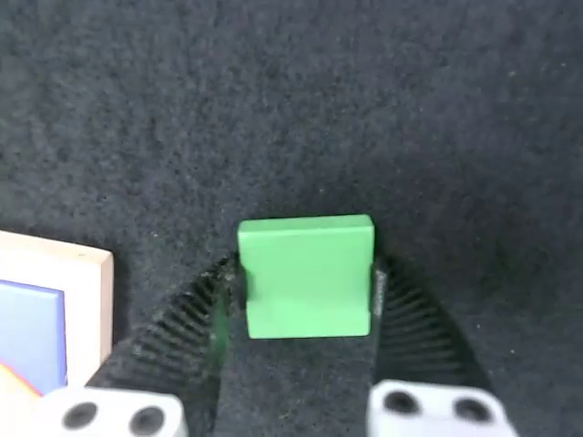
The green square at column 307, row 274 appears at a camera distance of 11cm.
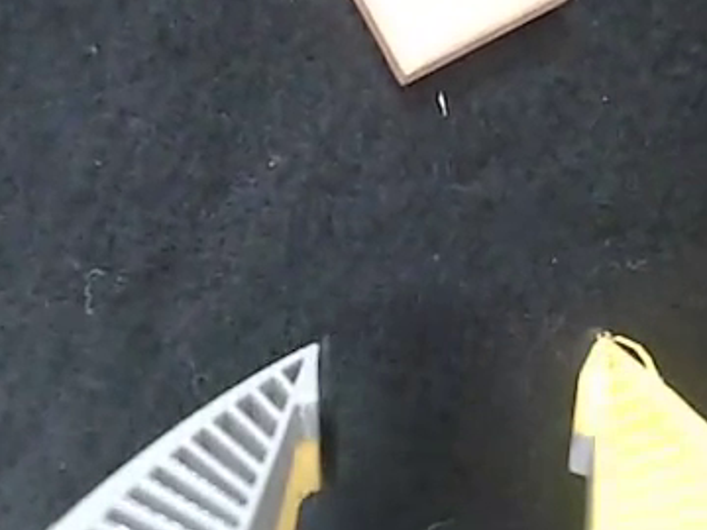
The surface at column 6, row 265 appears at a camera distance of 16cm.
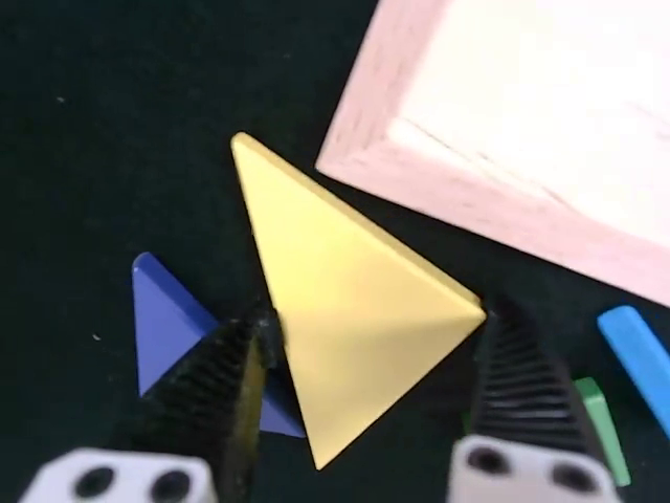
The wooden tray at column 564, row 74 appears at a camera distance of 9cm.
